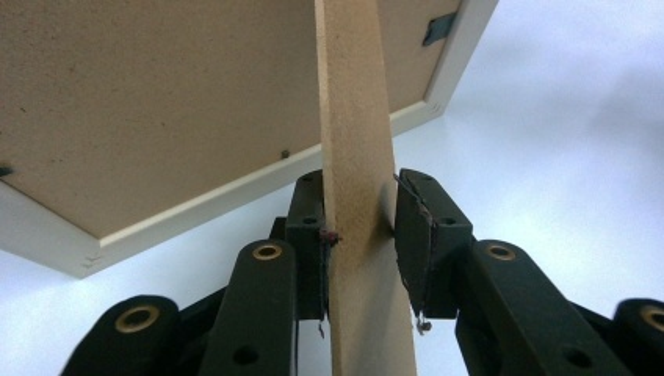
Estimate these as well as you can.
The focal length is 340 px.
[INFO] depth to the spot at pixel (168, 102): 137 millimetres.
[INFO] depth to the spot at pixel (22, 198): 135 millimetres.
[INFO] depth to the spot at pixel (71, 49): 106 millimetres.
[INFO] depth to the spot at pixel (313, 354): 167 millimetres.
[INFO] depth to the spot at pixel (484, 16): 186 millimetres.
